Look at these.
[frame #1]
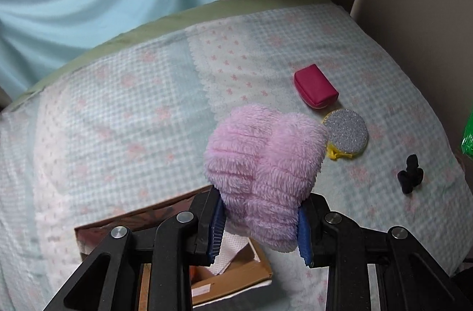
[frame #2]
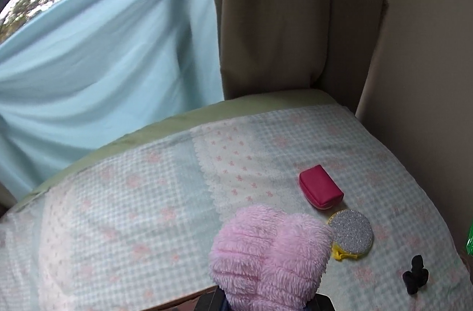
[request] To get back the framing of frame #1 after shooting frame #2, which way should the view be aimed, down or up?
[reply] down
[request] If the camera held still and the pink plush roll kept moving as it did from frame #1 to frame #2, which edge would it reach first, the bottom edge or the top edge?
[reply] the bottom edge
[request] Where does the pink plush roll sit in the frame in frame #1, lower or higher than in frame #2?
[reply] higher
